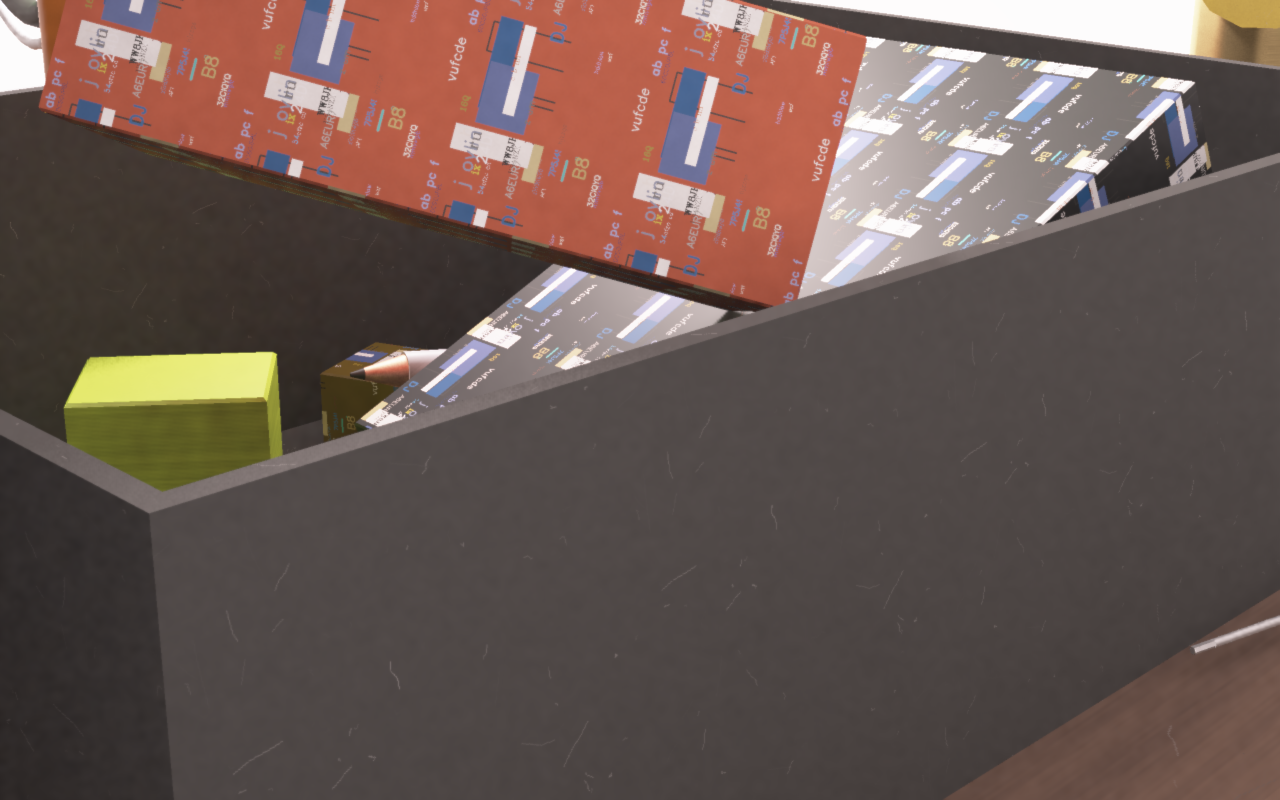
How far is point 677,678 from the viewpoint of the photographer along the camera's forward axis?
0.465 metres

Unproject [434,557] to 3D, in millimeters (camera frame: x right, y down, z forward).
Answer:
(-43, 33, 397)

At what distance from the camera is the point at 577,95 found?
52.8 centimetres

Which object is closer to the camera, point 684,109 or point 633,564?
point 633,564

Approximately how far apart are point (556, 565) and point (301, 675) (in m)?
0.069

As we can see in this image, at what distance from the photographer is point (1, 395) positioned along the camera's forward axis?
752mm

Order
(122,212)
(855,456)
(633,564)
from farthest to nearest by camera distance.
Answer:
(122,212), (855,456), (633,564)

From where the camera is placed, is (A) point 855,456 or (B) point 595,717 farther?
(A) point 855,456

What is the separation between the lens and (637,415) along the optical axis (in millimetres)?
431

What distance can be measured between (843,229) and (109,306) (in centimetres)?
30.2

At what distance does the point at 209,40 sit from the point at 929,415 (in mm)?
222

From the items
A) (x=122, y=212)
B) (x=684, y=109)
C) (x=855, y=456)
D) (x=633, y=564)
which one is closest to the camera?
(x=633, y=564)

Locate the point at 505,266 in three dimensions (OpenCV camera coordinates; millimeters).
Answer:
(-66, -65, 928)

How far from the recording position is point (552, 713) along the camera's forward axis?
1.429ft

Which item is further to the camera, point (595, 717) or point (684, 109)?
point (684, 109)

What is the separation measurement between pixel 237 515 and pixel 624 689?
5.03 inches

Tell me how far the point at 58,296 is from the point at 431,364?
0.157 m

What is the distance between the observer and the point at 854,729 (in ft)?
1.732

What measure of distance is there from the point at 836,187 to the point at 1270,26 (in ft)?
1.459

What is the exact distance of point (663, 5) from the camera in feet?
1.732

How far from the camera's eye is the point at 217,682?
0.364 metres

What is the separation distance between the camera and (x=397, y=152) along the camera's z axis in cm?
52.5

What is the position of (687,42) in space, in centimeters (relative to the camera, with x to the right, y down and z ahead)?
(1.3, -10.0, 52.9)
